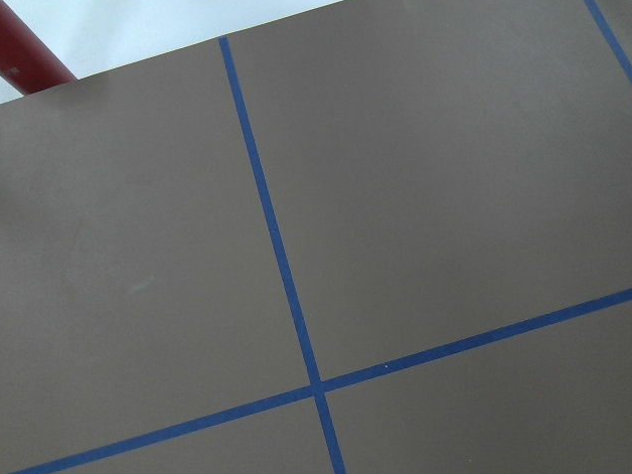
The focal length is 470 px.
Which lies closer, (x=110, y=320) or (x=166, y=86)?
(x=110, y=320)

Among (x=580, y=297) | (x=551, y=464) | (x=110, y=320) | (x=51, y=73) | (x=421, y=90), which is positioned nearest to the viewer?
(x=551, y=464)

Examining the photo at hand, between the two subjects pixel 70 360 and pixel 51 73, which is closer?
pixel 70 360

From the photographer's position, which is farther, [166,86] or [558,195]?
[166,86]

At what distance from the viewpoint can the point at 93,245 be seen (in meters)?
0.486

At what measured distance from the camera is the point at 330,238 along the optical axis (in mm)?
466

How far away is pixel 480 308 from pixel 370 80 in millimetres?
266

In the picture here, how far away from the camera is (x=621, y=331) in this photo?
420mm

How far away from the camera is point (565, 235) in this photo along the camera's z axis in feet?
1.466

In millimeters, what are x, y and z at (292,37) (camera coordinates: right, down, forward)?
(-27, -226, 532)

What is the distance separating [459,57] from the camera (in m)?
0.507

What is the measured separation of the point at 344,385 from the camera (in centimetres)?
42.8

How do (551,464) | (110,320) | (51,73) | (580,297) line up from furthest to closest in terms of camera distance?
1. (51,73)
2. (110,320)
3. (580,297)
4. (551,464)

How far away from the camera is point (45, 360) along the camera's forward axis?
1.503 feet

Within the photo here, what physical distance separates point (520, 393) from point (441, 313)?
97mm

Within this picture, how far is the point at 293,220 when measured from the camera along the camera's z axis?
1.557ft

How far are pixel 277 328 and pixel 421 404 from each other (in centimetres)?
14.8

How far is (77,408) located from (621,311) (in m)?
0.515

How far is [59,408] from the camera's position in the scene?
445mm

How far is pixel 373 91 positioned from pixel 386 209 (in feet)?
0.444

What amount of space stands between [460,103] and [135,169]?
0.354 metres

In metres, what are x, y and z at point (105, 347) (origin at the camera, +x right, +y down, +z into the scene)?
(-0.206, 0.108, 0.457)

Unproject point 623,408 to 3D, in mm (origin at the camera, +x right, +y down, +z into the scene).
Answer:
(268, 149, 404)
